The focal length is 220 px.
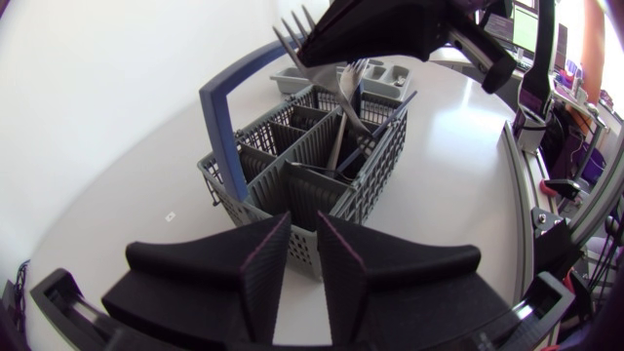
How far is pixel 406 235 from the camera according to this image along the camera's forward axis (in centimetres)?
24.4

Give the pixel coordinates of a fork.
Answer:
[343,87]

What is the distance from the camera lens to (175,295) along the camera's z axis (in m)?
0.034

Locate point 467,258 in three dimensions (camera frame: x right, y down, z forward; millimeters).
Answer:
(38, 23, 37)

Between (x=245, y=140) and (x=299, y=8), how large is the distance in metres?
1.060

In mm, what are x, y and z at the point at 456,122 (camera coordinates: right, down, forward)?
(355, -85, 417)

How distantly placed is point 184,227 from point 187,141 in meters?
0.263

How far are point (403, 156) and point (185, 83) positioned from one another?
674 mm

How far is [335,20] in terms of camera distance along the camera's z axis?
112 mm

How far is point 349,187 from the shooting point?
17.6 cm

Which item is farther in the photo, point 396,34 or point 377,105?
point 377,105

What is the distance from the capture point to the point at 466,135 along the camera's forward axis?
0.378 meters

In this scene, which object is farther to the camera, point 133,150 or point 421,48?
point 133,150

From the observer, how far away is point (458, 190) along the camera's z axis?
279 mm

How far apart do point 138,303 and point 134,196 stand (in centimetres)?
45.6

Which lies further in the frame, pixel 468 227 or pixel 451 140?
pixel 451 140

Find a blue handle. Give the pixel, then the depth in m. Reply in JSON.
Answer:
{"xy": [226, 110], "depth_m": 0.123}

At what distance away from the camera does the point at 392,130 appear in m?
0.236

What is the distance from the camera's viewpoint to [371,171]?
0.199 meters
